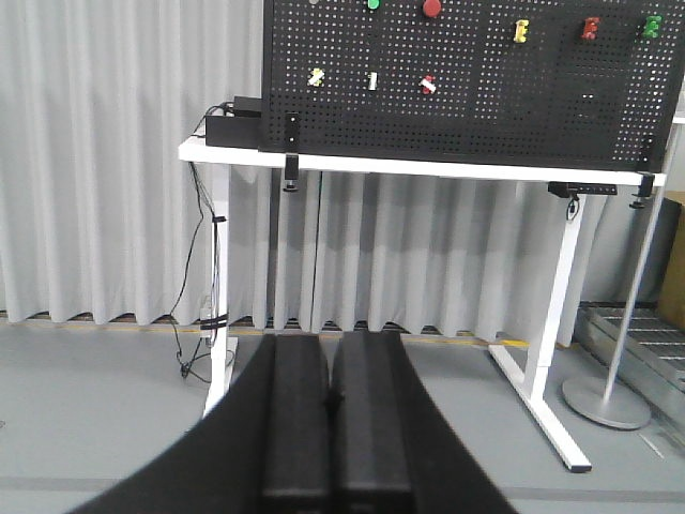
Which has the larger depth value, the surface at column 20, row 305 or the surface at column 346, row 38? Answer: Probably the surface at column 20, row 305.
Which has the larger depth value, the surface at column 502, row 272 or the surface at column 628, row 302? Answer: Probably the surface at column 502, row 272.
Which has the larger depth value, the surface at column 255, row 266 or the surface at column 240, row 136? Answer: Probably the surface at column 255, row 266.
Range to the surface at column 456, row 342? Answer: 2.2m or so.
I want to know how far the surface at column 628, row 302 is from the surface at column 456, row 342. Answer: Close to 0.7m.
